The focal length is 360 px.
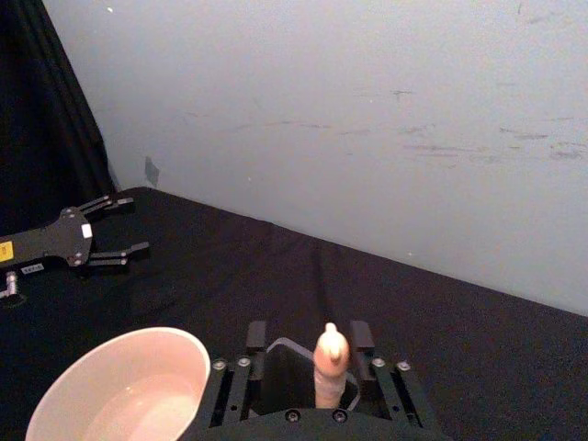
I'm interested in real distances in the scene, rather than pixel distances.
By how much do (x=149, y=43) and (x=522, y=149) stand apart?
60.0 cm

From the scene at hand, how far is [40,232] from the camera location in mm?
372

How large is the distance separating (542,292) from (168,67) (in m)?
0.639

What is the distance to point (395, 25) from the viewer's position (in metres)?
0.360

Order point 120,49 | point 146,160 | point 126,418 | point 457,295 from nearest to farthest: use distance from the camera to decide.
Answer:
point 126,418 < point 457,295 < point 120,49 < point 146,160

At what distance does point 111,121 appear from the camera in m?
0.850

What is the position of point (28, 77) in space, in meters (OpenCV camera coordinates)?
(-0.608, -0.331, 0.828)

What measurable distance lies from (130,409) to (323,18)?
0.442m

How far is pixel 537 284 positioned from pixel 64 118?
0.987m

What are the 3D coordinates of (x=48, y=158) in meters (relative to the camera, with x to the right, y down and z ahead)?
(-0.613, -0.157, 0.902)

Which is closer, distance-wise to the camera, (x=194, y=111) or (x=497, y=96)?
(x=497, y=96)

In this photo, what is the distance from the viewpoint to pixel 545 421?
0.283 metres

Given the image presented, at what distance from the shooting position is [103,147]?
0.935 m

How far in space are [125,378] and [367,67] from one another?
1.303 ft

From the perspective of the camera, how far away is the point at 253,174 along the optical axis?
1.994ft

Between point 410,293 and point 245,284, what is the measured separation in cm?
21.0

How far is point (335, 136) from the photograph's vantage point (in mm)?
466

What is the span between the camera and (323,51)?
0.424m

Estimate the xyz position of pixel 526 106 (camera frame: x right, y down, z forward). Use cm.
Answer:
(21.0, -10.3, 32.1)

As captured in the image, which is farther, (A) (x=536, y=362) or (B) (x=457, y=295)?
(B) (x=457, y=295)

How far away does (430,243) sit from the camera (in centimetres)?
44.7

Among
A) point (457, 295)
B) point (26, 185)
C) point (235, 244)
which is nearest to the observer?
point (457, 295)

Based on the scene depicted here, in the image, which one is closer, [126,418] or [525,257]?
[126,418]
